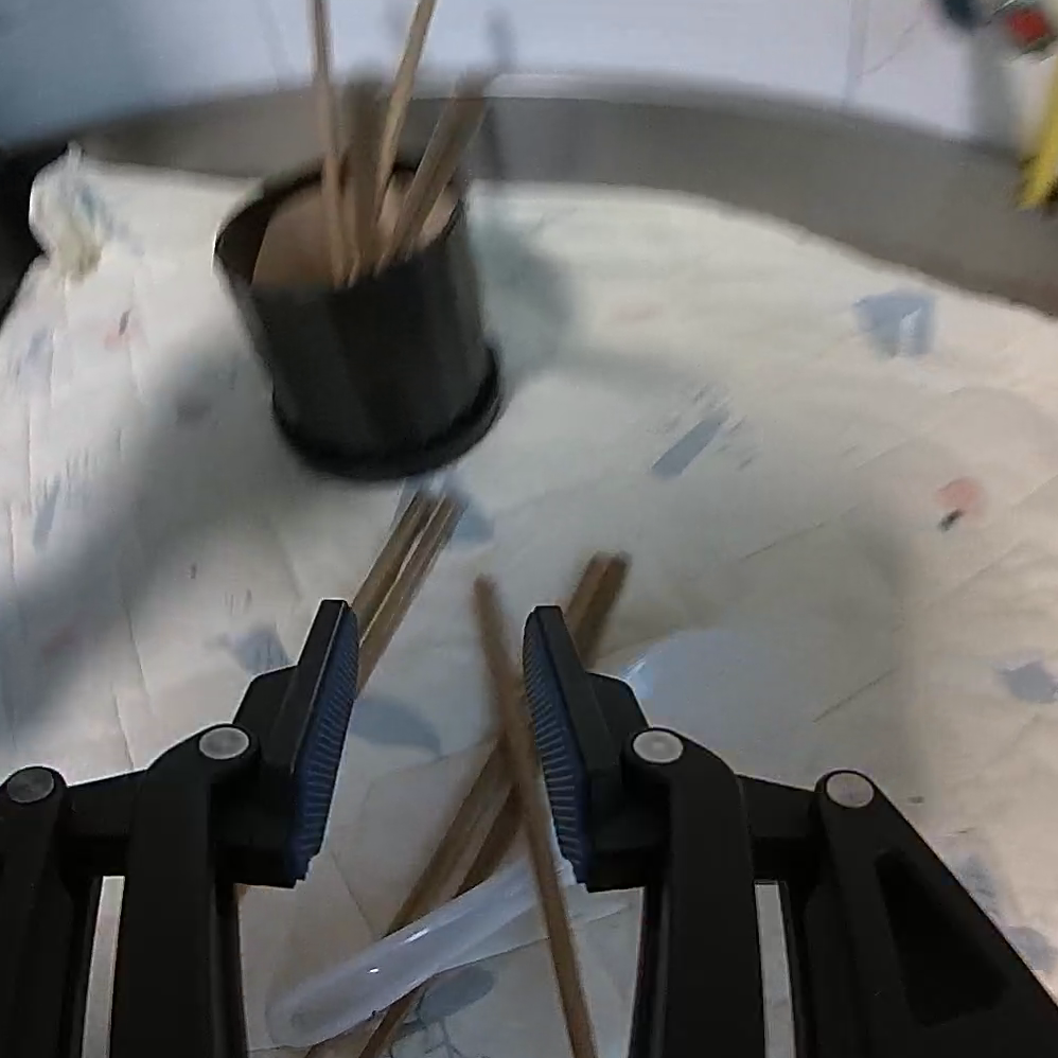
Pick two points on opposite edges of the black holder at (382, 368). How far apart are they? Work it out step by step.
True span ≈ 9.1 cm
Edge pixels: (254, 346), (480, 299)
Span in pixels = √((480 − 254)² + (346 − 299)²) = 231 px
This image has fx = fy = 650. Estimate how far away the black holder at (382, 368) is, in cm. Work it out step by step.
Depth = focal length × true span / span in pixels = 650 × 9.1 / 231 = 25.6 cm
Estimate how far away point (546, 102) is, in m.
0.298
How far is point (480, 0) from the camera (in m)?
0.284
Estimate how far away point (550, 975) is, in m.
0.156
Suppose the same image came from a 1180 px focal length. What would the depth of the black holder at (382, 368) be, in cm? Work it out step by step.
Depth = focal length × true span / span in pixels = 1180 × 9.1 / 231 = 46.5 cm
